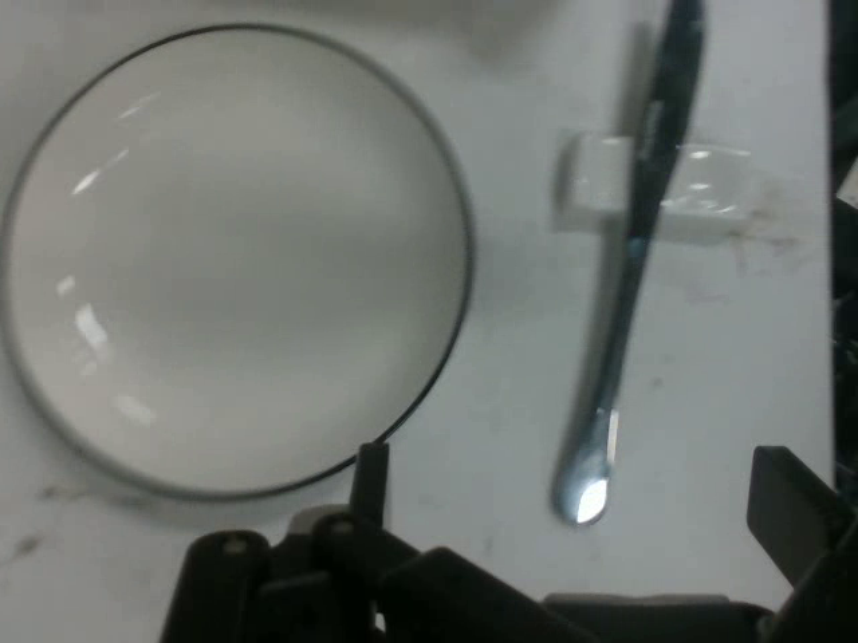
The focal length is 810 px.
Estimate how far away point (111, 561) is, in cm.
32.3
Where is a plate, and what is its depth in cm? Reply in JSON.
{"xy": [236, 237], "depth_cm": 33.4}
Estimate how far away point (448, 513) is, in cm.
32.6
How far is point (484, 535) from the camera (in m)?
0.33
